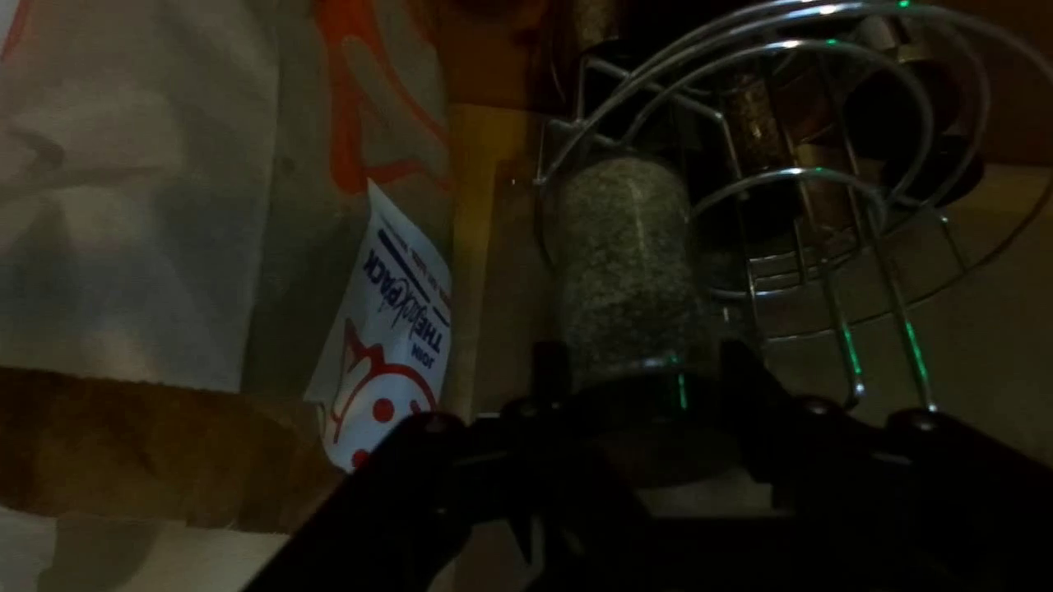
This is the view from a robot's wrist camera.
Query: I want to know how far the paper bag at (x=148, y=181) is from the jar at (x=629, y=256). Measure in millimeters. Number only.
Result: 115
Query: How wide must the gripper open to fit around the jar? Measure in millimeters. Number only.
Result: 38
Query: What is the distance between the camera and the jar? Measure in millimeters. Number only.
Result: 162
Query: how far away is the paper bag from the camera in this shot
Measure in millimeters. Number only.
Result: 131
